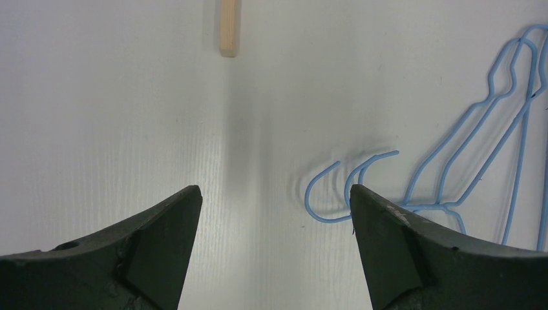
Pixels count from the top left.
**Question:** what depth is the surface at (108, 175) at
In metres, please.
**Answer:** 0.255m, roughly.

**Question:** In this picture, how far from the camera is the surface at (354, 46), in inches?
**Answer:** The camera is 10.6in from the surface at (354, 46).

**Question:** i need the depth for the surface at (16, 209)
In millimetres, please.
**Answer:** 250mm.

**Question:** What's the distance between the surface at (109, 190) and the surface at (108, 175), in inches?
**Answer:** About 0.5in apart.

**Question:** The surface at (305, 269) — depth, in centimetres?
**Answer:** Roughly 27.5cm from the viewpoint.

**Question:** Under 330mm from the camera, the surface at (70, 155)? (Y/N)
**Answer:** Y

